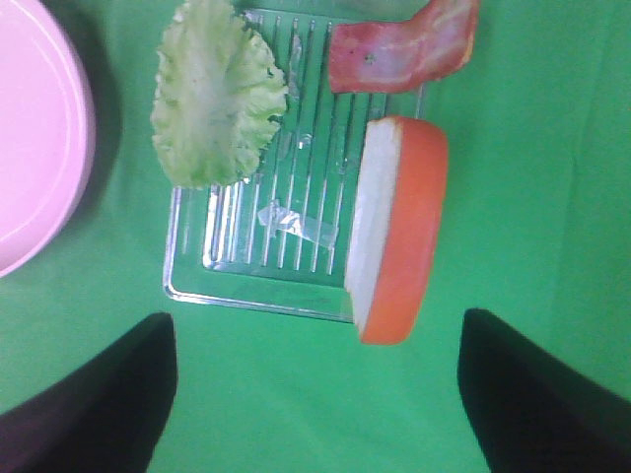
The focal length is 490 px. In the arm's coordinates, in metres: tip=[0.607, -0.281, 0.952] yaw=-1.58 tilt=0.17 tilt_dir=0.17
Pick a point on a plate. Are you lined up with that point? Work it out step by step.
Plate: at (46, 110)
Going straight down, the gripper lands at: (318, 206)
Gap right in the picture ≈ -0.168 m
Gap up in the picture ≈ 0.059 m
Picture right, in the arm's axes = (cos(yaw), sin(yaw)) = (cos(-1.58), sin(-1.58)) = (-0.009, -1.000)
Picture up, in the arm's axes = (-sin(yaw), cos(yaw)) = (1.000, -0.009)
Move = gap right × picture right + gap up × picture up = -0.168 × (-0.009, -1.000) + 0.059 × (1.000, -0.009) = (0.061, 0.167) m
Goal = tip + move = (0.607, -0.281) + (0.061, 0.167) = (0.668, -0.114) m
Distance to move = √(0.061² + 0.167²) = 0.178 m
Lined up (within 0.02 m)? 0.178 ≥ 0.02, so no
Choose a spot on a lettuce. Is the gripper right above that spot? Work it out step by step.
Lettuce: at (220, 103)
Going straight down, the gripper lands at: (318, 206)
Gap right in the picture ≈ -0.062 m
Gap up in the picture ≈ 0.064 m
Picture right, in the arm's axes = (cos(yaw), sin(yaw)) = (cos(-1.58), sin(-1.58)) = (-0.009, -1.000)
Picture up, in the arm's axes = (-sin(yaw), cos(yaw)) = (1.000, -0.009)
Move = gap right × picture right + gap up × picture up = -0.062 × (-0.009, -1.000) + 0.064 × (1.000, -0.009) = (0.065, 0.061) m
Goal = tip + move = (0.607, -0.281) + (0.065, 0.061) = (0.672, -0.220) m
Distance to move = √(0.065² + 0.061²) = 0.089 m
Lined up (within 0.02 m)? 0.089 ≥ 0.02, so no
